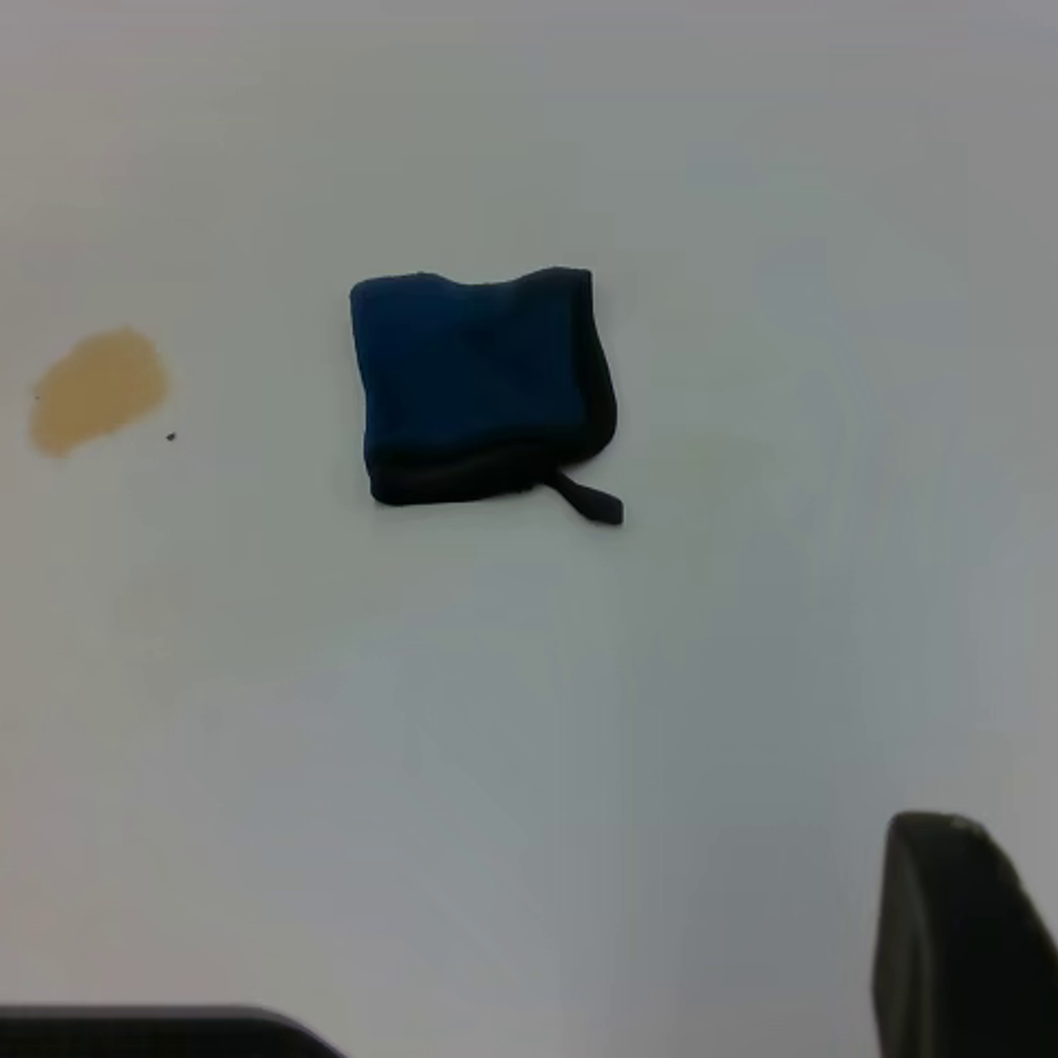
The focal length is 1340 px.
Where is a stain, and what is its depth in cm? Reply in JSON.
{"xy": [106, 384], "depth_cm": 60.6}
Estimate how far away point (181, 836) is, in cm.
48.5
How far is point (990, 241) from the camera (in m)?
0.624
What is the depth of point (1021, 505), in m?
0.541
